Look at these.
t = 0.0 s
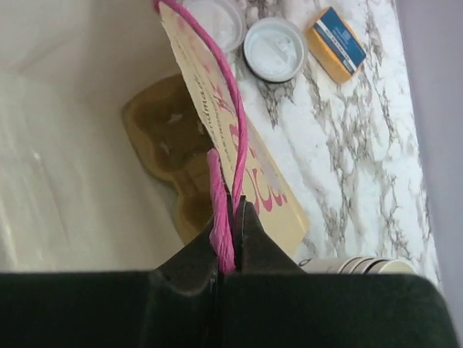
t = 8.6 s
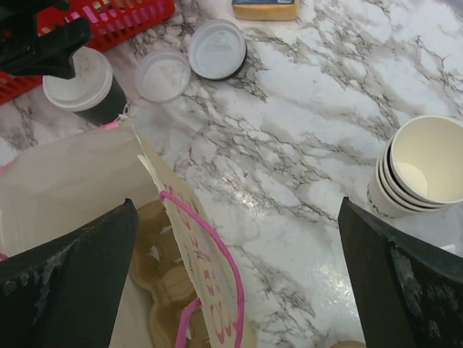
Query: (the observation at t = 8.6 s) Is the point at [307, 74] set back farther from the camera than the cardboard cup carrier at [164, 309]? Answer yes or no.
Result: yes
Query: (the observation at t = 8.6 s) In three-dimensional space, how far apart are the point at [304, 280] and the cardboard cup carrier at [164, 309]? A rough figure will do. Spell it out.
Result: one hundred eighty-one millimetres
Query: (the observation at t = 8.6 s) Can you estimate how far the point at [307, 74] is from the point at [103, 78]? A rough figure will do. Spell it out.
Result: two hundred ninety-six millimetres
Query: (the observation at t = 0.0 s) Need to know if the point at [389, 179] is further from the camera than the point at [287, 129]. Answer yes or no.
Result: yes
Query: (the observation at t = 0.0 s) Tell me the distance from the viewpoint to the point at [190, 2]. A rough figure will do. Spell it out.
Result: four hundred eighty millimetres
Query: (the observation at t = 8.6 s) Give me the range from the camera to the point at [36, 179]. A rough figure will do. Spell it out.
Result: two hundred ninety-four millimetres
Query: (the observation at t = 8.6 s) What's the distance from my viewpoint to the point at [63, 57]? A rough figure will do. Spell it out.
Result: three hundred sixty-one millimetres
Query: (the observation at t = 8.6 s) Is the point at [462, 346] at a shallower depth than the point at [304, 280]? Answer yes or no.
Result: yes
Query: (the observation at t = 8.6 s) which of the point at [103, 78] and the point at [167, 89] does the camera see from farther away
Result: the point at [167, 89]
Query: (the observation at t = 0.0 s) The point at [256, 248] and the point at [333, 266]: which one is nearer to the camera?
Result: the point at [256, 248]
